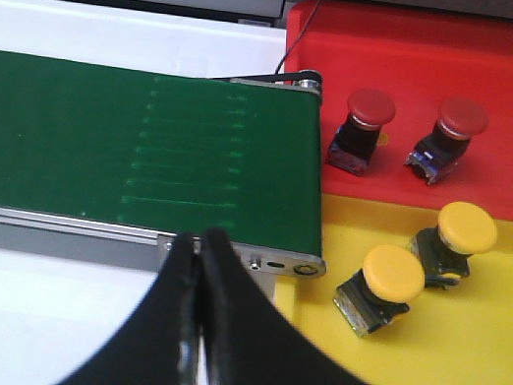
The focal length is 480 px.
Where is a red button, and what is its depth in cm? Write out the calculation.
Location: (371, 106)
Edges: (348, 107), (394, 107)
Size in the image = 394 - 348 = 46 px
Actual size ≈ 3.7 cm
Depth = focal length * actual size / size in the image = 480 * 3.7 / 46 = 38.6 cm
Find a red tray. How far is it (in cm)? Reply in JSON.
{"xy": [425, 57], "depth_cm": 54.9}
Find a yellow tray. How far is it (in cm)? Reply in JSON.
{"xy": [452, 338], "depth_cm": 35.9}
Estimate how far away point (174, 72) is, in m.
0.524
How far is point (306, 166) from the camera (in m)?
0.369
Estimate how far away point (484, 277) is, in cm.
39.0
